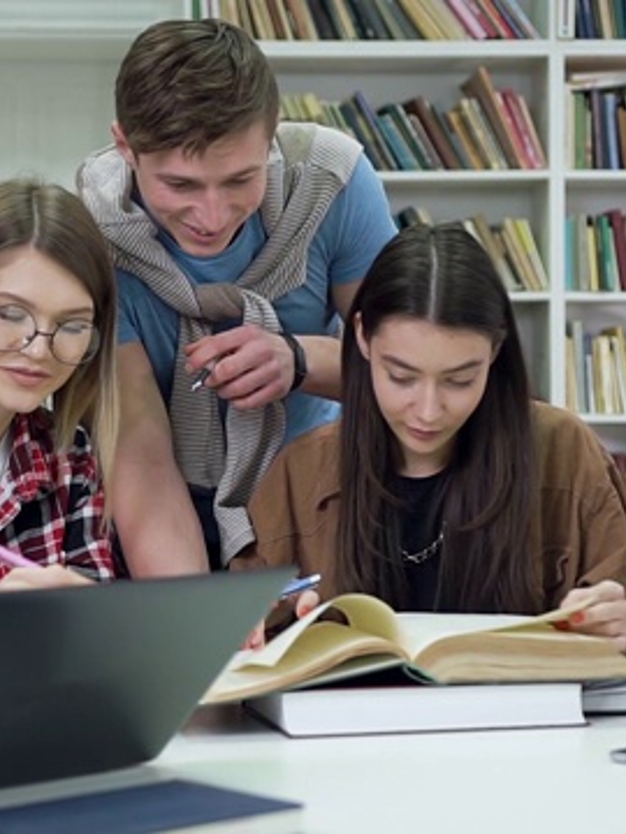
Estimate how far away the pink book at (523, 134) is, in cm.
450.8
